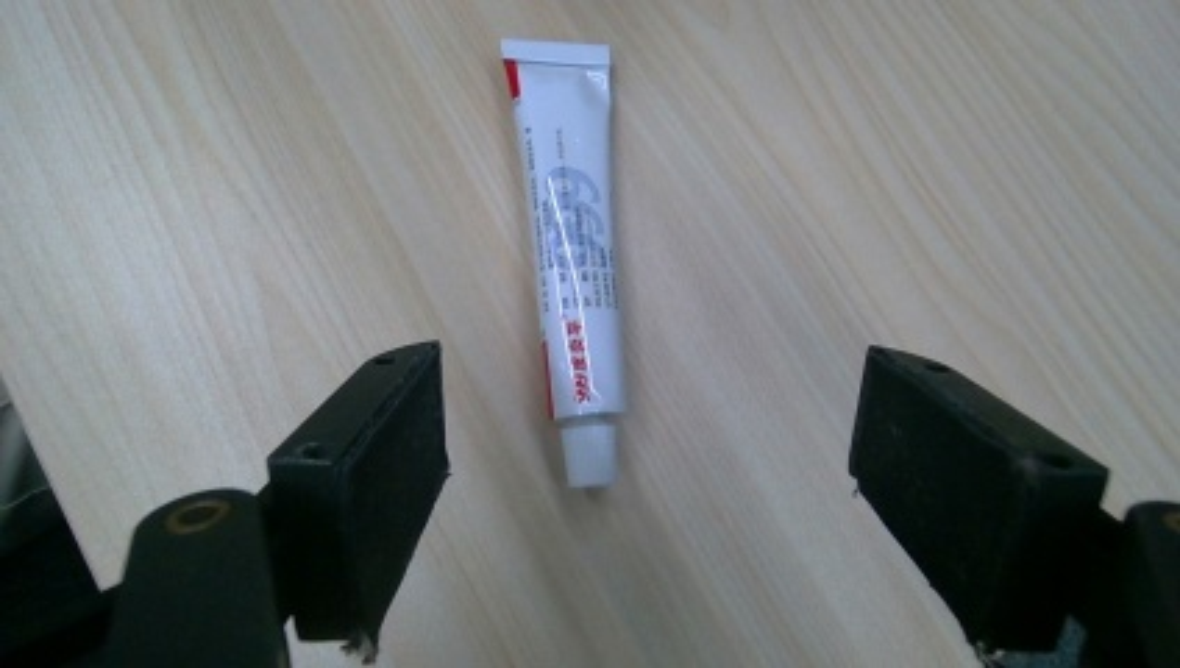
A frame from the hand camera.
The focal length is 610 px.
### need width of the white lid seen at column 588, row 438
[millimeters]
12 mm

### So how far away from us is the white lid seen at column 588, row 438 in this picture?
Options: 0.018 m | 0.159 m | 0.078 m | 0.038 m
0.159 m

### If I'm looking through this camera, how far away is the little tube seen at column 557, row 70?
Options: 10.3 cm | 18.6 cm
18.6 cm

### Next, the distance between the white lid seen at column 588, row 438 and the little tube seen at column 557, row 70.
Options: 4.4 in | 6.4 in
4.4 in

